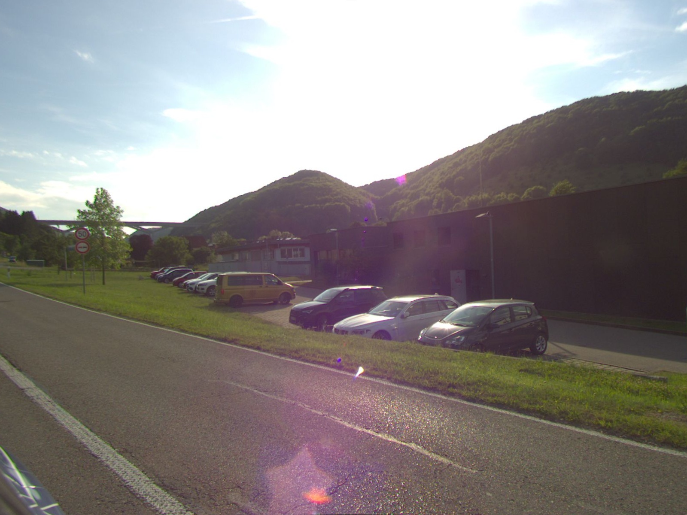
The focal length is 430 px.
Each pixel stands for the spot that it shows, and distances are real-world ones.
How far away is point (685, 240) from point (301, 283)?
33.9m

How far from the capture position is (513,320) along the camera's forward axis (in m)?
11.3

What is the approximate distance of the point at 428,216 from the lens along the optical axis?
1150 inches

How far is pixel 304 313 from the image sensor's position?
16371 millimetres

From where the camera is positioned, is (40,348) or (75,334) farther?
(75,334)

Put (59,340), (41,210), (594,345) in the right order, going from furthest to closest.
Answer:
(41,210) > (594,345) > (59,340)

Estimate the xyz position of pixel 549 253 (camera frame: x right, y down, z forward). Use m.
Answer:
(10.50, -0.21, 21.55)

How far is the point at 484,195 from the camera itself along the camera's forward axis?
131 feet

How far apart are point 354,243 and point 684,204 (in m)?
25.0

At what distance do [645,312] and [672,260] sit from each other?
2.38m

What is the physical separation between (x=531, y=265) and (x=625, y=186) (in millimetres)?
5919

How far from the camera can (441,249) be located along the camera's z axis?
93.2 feet

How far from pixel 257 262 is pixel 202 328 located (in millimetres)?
61027

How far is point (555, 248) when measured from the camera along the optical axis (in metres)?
21.2

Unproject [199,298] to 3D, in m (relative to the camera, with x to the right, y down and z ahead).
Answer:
(-10.08, 2.82, 30.30)

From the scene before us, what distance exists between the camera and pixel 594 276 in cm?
1961

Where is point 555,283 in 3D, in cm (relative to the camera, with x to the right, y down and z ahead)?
(1068, 124, 2127)

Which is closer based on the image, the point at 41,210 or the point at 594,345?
the point at 594,345

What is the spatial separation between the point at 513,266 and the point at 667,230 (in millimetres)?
7613

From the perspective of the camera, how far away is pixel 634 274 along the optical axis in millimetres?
18119

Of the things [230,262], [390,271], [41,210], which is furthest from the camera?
[230,262]

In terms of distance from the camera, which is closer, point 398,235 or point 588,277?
point 588,277

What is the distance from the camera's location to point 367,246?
122ft
